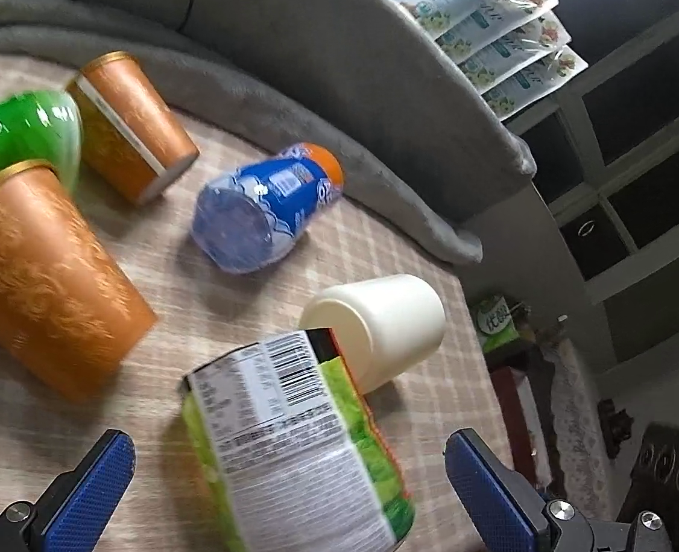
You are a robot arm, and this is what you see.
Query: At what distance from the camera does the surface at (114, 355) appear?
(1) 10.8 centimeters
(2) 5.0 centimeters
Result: 1
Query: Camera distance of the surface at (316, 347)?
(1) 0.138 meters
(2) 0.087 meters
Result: 1
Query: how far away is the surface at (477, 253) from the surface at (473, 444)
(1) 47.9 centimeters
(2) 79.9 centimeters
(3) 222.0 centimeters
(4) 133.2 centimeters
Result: 1
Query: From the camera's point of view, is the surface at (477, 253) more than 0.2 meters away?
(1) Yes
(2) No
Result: 1
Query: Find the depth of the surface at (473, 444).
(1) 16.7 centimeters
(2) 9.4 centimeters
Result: 2
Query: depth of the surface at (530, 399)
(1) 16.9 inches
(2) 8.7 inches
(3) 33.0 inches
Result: 3
